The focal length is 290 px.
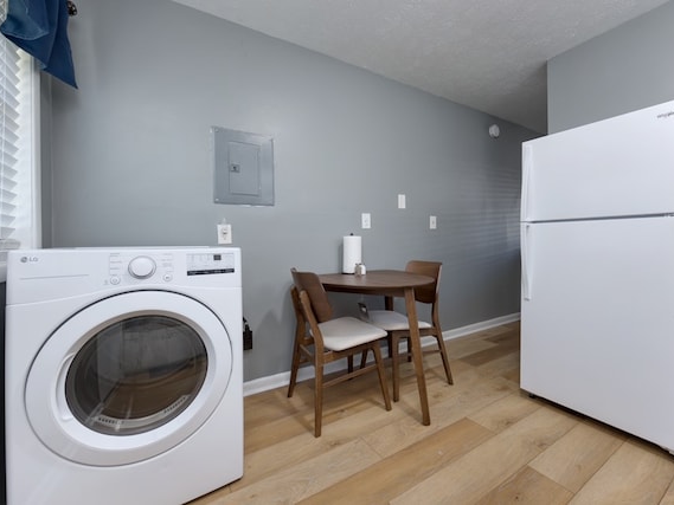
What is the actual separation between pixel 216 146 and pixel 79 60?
2.27ft

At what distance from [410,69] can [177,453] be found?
267 centimetres

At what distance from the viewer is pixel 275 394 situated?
1864 millimetres

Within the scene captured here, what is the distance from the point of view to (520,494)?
1067 mm

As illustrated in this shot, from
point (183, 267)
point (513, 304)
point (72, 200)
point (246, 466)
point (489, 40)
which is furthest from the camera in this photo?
point (513, 304)

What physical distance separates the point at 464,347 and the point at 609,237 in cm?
154

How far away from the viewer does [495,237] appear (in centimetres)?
308

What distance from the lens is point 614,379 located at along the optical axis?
4.39 ft

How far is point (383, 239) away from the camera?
237 cm

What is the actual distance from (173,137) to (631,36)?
279cm

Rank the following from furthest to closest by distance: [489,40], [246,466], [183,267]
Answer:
[489,40] > [246,466] > [183,267]

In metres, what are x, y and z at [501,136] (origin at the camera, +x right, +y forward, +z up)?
(1.76, 3.08, 1.24)

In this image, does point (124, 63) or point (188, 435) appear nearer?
point (188, 435)

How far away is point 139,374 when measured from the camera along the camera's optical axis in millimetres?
1065

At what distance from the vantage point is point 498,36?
73.3 inches

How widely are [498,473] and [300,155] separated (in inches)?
78.4

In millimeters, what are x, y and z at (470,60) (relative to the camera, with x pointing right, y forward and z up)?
(985, 2128, 1406)

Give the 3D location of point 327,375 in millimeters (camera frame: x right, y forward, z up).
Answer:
(-62, 2078, -866)

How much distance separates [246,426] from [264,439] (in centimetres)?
16

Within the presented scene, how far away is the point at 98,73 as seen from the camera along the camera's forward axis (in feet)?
5.01

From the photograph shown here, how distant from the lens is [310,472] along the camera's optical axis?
121 centimetres

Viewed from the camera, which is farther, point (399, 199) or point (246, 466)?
point (399, 199)

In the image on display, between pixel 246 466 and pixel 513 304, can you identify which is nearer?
pixel 246 466
